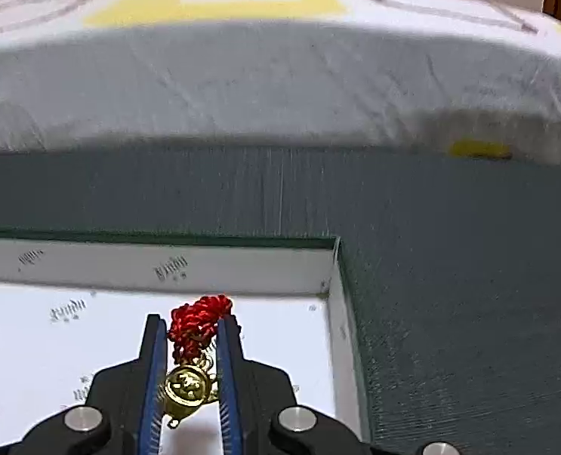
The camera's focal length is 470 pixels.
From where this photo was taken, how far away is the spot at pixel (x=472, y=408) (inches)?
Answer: 7.1 inches.
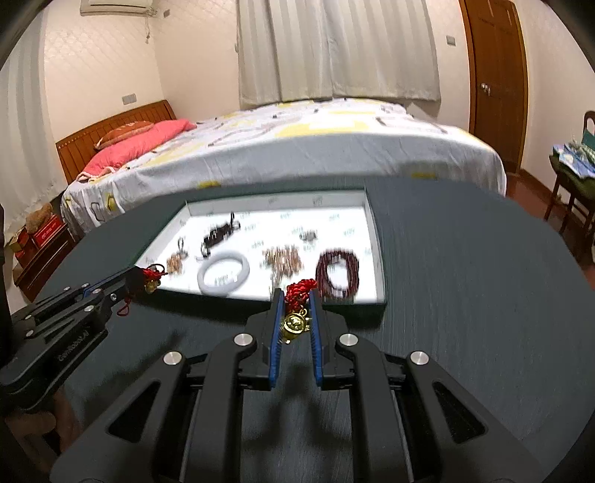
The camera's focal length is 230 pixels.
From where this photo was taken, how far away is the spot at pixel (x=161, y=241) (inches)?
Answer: 13.1 inches.
